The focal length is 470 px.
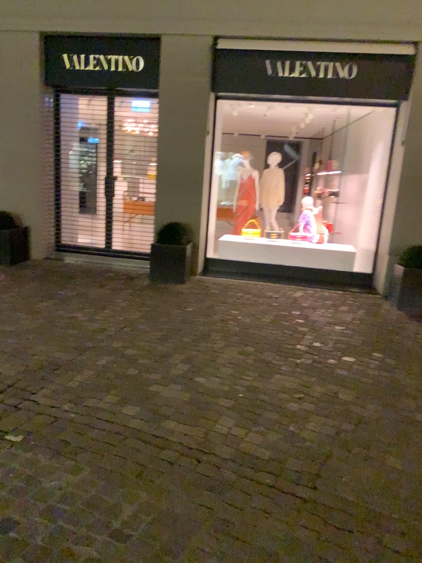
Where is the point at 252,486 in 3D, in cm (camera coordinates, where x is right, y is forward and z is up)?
(20, 221, -99)

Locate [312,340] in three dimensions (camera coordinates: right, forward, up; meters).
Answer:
(0.92, 4.20, -0.59)

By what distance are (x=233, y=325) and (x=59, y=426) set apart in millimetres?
2178

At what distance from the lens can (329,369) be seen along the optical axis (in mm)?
3609

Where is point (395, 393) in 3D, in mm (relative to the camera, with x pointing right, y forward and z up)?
(1291, 3252, -823)

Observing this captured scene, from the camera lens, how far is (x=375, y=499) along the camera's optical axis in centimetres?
217

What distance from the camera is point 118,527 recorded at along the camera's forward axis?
73.1 inches

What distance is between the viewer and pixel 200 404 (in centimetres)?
296

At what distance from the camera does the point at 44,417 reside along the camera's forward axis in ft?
8.80

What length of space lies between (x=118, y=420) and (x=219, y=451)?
63cm

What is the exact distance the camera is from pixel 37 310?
4559 millimetres

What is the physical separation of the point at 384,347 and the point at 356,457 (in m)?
1.82

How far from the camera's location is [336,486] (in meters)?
2.25

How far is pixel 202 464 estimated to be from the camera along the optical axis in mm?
2348

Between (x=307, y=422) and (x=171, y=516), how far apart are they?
3.83ft

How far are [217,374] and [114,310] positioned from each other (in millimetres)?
1686

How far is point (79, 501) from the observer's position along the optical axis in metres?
2.00

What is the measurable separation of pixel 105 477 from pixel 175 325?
225 cm
